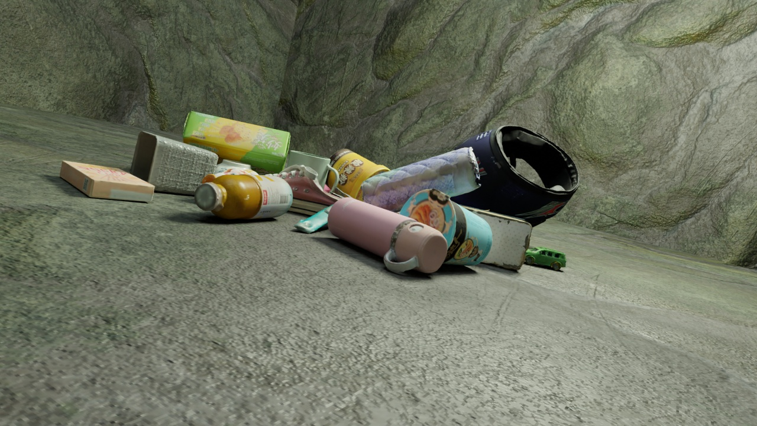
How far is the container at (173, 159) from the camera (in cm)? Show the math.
Edges: (134, 148), (213, 171)
Physical size across the line of sight ≈ 14.1 cm
Apparent size = √((213 − 134)² + (171 − 148)²) = 82 px
Focal length ≈ 540 px
Depth = focal length × physical size / apparent size = 540 × 14.1 / 82 = 92.9 cm
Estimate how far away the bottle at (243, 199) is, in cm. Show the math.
Edges: (194, 196), (292, 196)
Physical size across the line of sight ≈ 14.6 cm
Apparent size = 292 − 194 = 98 px
Depth = focal length × physical size / apparent size = 540 × 14.6 / 98 = 80.4 cm
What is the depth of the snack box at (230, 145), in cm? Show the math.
Edges: (182, 132), (287, 154)
Physical size across the line of sight ≈ 23.0 cm
Apparent size = √((287 − 182)² + (154 − 132)²) = 107 px
Depth = focal length × physical size / apparent size = 540 × 23.0 / 107 = 116.1 cm
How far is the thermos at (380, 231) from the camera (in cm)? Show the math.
Edges: (328, 212), (443, 261)
Physical size across the line of sight ≈ 17.5 cm
Apparent size = √((443 − 328)² + (261 − 212)²) = 125 px
Depth = focal length × physical size / apparent size = 540 × 17.5 / 125 = 75.6 cm
